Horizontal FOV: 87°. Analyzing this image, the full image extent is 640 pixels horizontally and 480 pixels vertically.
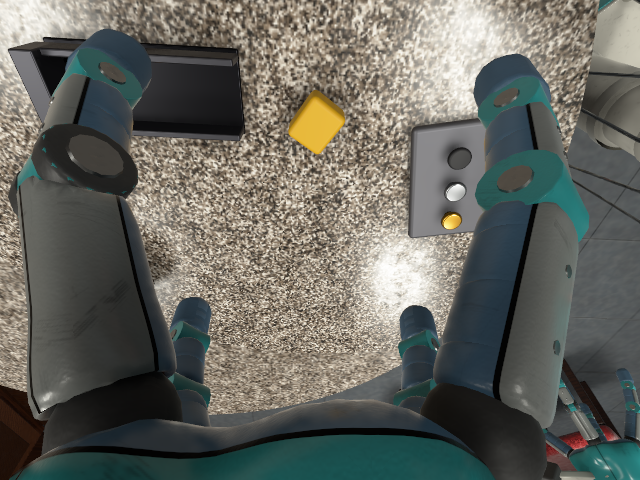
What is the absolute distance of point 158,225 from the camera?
0.652 meters

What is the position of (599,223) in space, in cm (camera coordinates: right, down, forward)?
(133.1, -7.9, 160.9)

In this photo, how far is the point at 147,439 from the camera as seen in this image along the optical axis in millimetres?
36

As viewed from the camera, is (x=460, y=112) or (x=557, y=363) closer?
(x=557, y=363)

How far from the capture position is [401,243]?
0.679 metres

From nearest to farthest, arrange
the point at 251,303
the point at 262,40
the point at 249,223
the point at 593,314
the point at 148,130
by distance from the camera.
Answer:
1. the point at 262,40
2. the point at 148,130
3. the point at 249,223
4. the point at 251,303
5. the point at 593,314

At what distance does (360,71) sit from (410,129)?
4.70 inches

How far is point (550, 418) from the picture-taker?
46mm

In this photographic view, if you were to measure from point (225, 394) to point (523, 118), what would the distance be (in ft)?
3.863

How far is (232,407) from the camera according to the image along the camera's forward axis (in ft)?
3.699

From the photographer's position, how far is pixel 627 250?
171.5 cm

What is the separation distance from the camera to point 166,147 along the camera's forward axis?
0.552 metres

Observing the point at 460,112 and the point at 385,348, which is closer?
the point at 460,112

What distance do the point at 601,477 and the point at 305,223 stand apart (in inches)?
21.41

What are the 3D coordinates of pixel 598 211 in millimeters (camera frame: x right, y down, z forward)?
(1291, -132, 1566)

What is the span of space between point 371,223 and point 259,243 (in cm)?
22.6

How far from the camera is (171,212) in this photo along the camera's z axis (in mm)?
633

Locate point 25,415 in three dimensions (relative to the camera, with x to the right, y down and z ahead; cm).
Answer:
(-228.2, 136.0, 261.7)

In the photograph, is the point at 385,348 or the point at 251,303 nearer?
the point at 251,303

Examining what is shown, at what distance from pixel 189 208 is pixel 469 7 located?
0.532 meters

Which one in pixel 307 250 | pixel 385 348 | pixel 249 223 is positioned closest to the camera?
pixel 249 223

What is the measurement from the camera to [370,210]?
0.629 metres

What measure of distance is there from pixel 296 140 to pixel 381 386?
8.167 feet
